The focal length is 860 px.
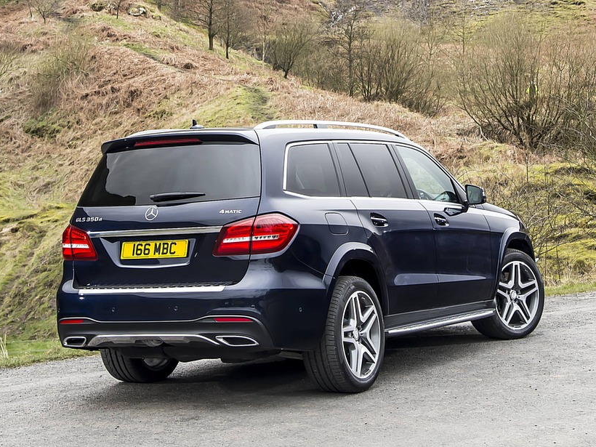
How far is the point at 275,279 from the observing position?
5.67 m

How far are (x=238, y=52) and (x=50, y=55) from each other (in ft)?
52.1

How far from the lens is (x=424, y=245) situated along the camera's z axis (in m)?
7.15

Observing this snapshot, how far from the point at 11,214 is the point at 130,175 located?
22.4 meters

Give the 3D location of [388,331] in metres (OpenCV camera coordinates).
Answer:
(0.70, 0.83, 6.64)

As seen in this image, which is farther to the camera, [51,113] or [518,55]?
[51,113]

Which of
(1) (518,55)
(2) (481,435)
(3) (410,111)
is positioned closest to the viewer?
(2) (481,435)

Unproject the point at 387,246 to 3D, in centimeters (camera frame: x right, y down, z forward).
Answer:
(69, 17, 668)

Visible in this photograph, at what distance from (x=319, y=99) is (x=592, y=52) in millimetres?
10299

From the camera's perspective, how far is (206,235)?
19.0 ft

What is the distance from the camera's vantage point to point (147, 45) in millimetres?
40818

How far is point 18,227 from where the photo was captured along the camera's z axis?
25.4 metres

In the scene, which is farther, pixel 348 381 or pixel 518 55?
pixel 518 55

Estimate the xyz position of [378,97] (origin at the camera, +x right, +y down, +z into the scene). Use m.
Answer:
(3.67, -5.75, 39.34)

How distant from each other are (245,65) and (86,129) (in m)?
11.3

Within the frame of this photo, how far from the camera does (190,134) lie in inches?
241

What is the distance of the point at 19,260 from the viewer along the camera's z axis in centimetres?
2373

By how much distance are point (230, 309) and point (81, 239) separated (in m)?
1.35

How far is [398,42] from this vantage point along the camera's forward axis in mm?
38672

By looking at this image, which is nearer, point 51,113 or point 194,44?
point 51,113

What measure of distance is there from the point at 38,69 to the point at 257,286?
37258mm

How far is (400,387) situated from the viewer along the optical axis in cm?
637

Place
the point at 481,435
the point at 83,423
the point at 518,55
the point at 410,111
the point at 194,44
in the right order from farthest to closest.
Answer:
the point at 194,44, the point at 410,111, the point at 518,55, the point at 83,423, the point at 481,435
